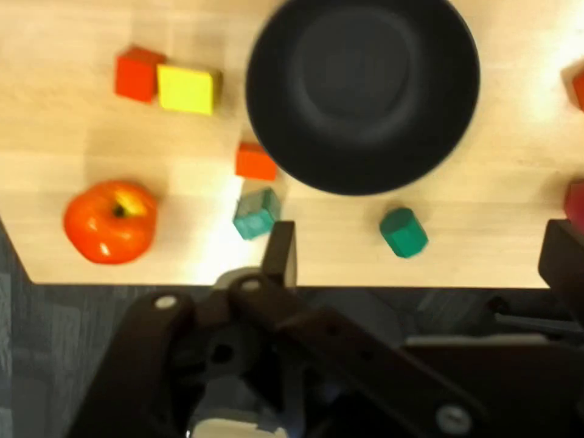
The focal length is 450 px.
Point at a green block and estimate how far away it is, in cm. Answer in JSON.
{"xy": [404, 233], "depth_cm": 43.5}
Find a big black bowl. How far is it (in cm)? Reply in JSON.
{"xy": [361, 67], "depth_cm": 37.1}
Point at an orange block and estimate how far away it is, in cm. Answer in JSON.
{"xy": [255, 162], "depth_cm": 40.2}
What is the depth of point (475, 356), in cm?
9.1
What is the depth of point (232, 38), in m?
0.358
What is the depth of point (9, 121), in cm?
38.9
